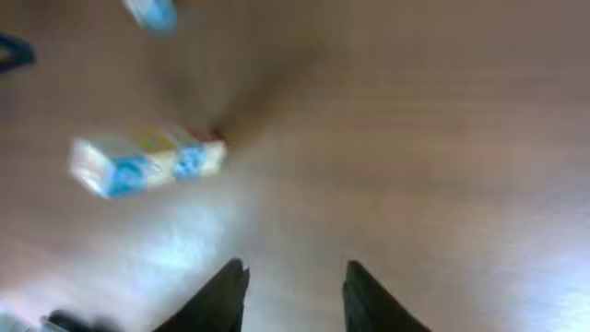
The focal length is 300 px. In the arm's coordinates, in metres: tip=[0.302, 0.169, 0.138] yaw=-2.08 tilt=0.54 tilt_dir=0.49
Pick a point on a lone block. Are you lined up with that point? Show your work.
Lone block: at (147, 164)
Where the gripper would land: (379, 188)
Offset right in the picture: about -0.136 m
Offset up in the picture: about 0.019 m
Picture right, in the arm's axes = (cos(yaw), sin(yaw)) = (cos(-2.08), sin(-2.08)) = (-0.487, -0.873)
Picture up, in the arm's axes = (-sin(yaw), cos(yaw)) = (0.873, -0.487)
Move = offset right * picture right + offset up * picture up = -0.136 * (-0.487, -0.873) + 0.019 * (0.873, -0.487) = (0.083, 0.109) m
Target = tip + move = (0.302, 0.169) + (0.083, 0.109) = (0.385, 0.278) m
Length of the move = sqrt(0.083^2 + 0.109^2) = 0.137 m
Lined up (within 0.02 m)? 0.137 >= 0.02, so no
